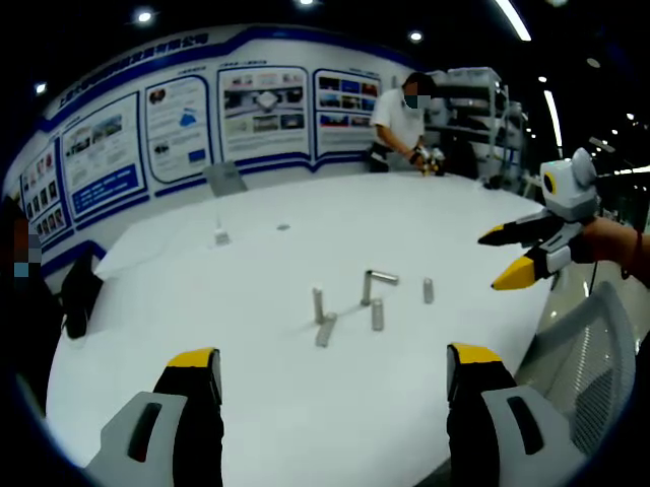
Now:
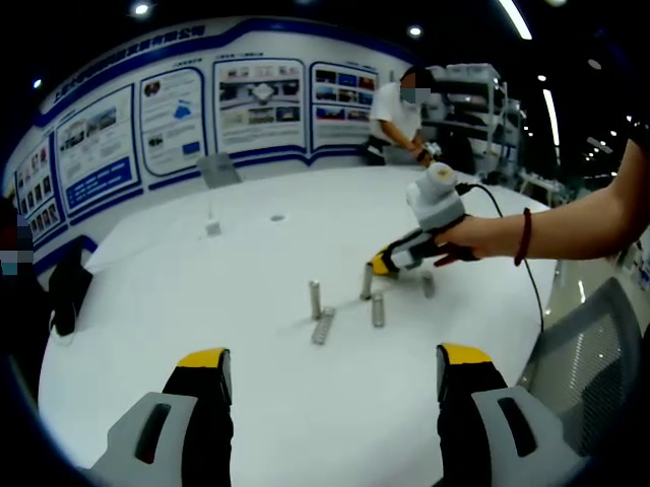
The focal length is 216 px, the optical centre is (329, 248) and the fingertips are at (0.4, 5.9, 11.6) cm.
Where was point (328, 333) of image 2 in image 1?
[331, 336]
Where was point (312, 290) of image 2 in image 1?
[315, 297]
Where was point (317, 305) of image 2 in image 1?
[320, 311]
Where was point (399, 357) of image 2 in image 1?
[397, 358]
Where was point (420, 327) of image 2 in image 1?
[420, 330]
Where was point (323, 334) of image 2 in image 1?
[326, 337]
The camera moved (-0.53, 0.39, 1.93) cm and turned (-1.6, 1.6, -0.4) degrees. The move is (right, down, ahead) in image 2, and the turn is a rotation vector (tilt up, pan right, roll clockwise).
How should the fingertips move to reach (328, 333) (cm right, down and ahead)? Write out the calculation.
Same point in image 1: (331, 336)
Lens distortion: small
Without the rotation = (331, 336) rotated by (1.6, -1.6, 0.4) degrees = (324, 329)
Shift in x = 324 - 328 = -4 px, too small to triangulate
Depth ≈ 25.0 cm
Right of the camera ≈ -0.1 cm
Down from the camera ≈ 10.4 cm
Offset = (right, down, depth) - fingertips = (-0.1, 10.4, 25.0) - (0.4, 5.9, 11.6) = (-0.5, 4.5, 13.4) cm
If I closed now, would that point be between the fingertips? no
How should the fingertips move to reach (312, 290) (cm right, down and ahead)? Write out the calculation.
Same point in image 1: (315, 297)
Lens distortion: small
Without the rotation = (315, 297) rotated by (1.6, -1.6, 0.4) degrees = (309, 291)
Shift in x = 309 - 312 = -3 px, too small to triangulate
Depth ≈ 24.3 cm
Right of the camera = (x - centre x) × depth / focal length = (312 - 329) × 24.3 / 216 = -1.9 cm
Down from the camera = (y - centre y) × depth / focal length = (290 - 248) × 24.3 / 216 = 4.7 cm
Offset = (right, down, depth) - fingertips = (-1.9, 4.7, 24.3) - (0.4, 5.9, 11.6) = (-2.3, -1.2, 12.7) cm
If I closed now, would that point be between the fingertips? no
